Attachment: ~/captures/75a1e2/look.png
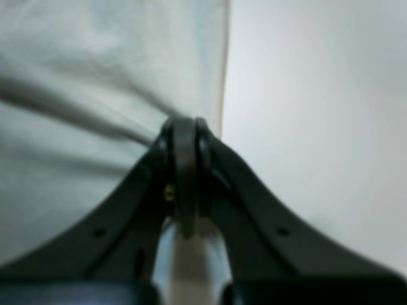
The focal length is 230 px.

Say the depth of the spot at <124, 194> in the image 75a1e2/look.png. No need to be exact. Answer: 0.07 meters.
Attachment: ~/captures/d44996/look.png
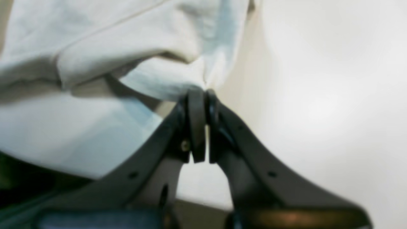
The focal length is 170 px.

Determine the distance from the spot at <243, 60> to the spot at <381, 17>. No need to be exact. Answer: 0.14 meters.
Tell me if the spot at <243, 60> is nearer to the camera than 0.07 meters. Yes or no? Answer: No.
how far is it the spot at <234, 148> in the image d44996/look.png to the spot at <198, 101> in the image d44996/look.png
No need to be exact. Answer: 0.04 meters.
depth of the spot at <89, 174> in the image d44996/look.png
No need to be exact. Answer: 0.16 meters.
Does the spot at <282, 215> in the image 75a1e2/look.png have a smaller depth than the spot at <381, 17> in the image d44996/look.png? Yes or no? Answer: Yes.
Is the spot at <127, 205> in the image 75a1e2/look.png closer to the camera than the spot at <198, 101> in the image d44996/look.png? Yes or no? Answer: Yes.
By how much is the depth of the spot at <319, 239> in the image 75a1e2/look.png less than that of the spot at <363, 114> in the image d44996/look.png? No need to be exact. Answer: 0.11 meters.
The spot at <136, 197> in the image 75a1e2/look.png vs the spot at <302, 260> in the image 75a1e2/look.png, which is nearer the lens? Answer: The spot at <302, 260> in the image 75a1e2/look.png.
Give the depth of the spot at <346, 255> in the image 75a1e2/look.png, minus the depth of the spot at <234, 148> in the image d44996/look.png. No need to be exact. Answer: -0.02 meters.
